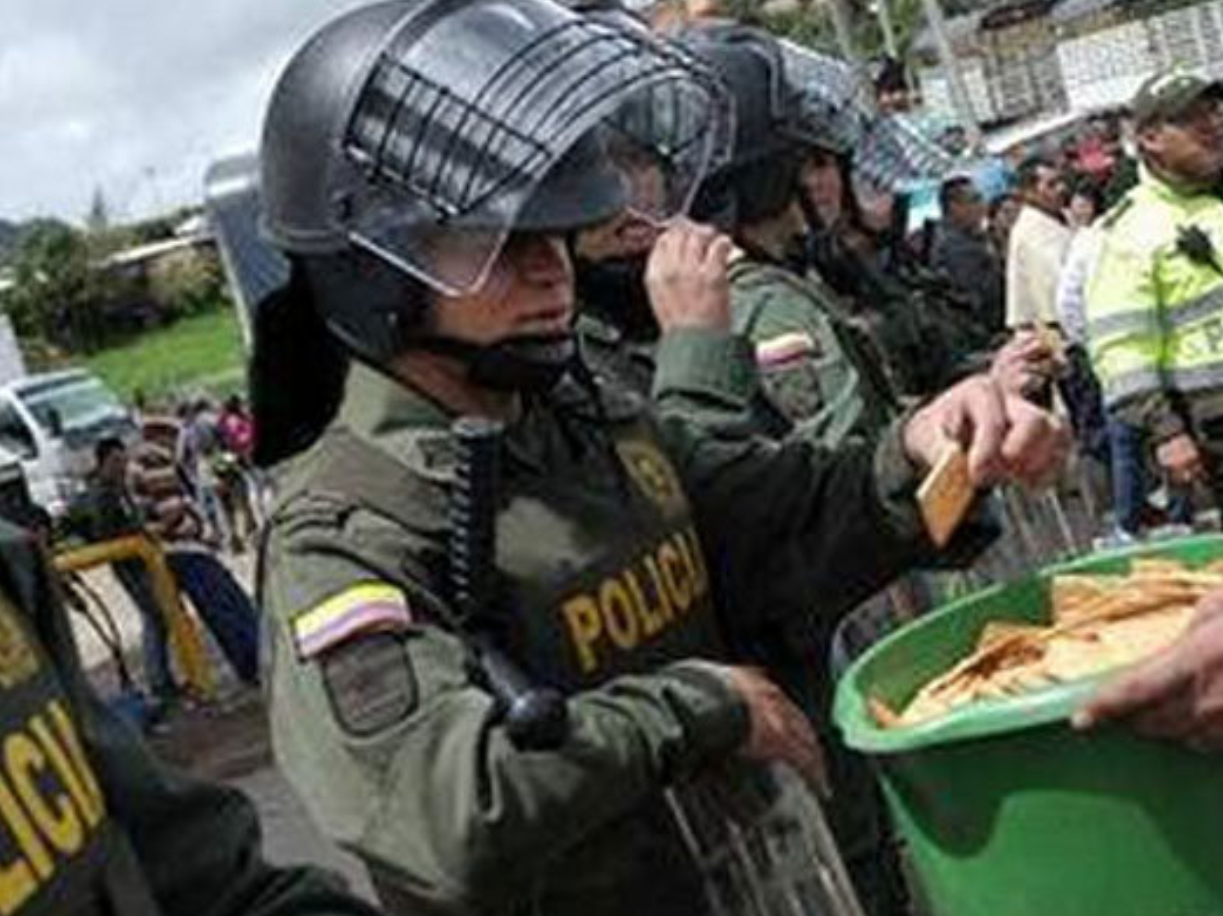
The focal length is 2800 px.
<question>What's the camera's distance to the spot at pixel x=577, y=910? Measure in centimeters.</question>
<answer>Approximately 207.8 centimeters.</answer>
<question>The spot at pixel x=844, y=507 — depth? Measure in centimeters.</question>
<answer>Looks like 240.5 centimeters.</answer>
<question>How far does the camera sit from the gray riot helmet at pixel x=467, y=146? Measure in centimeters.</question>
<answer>Roughly 213.6 centimeters.</answer>
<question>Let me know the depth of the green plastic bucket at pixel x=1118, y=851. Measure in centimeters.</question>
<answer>164.6 centimeters.</answer>
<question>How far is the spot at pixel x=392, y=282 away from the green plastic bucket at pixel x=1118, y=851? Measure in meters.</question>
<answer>0.789 meters or so.</answer>
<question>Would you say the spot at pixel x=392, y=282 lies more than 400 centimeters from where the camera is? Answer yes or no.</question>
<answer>no</answer>
